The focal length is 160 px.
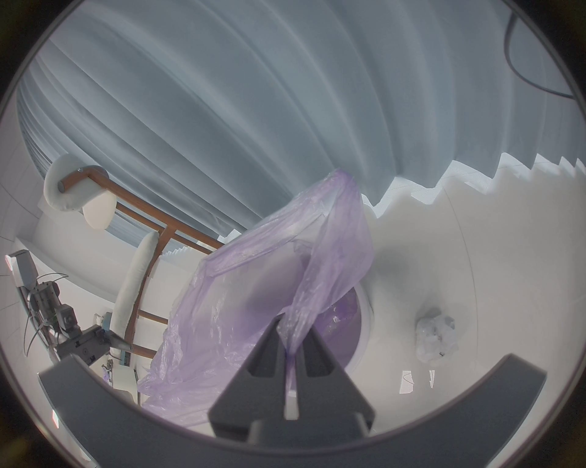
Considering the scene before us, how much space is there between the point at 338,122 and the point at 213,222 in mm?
756

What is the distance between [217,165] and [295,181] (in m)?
0.238

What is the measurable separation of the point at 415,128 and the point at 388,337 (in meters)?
0.463

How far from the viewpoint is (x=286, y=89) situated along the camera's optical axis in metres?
0.276

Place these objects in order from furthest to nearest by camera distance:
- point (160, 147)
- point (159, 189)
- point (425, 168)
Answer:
point (159, 189)
point (160, 147)
point (425, 168)

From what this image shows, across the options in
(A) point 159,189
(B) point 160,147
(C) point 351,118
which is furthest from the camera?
(A) point 159,189

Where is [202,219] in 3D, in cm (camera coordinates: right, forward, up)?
(-47.2, 75.7, 8.2)

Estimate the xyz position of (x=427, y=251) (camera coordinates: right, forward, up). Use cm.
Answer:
(32.2, 30.8, -4.0)

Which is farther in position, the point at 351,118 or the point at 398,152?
the point at 398,152

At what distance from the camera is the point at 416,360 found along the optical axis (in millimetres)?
220

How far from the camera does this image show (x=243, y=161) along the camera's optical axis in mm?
453

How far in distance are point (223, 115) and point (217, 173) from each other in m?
0.164

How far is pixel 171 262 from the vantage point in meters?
1.387

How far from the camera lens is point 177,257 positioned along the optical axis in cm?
131.7

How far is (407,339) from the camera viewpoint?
0.837 feet

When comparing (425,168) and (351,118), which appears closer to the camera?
(351,118)

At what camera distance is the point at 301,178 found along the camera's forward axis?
43.5 centimetres

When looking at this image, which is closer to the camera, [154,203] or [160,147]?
[160,147]

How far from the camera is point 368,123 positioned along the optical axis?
263 millimetres

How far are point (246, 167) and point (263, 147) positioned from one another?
0.449 feet

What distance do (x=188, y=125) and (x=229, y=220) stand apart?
1.457 ft

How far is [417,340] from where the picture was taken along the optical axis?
0.774 ft

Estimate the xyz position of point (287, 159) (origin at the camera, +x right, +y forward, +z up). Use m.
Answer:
(-0.013, 0.386, 0.195)
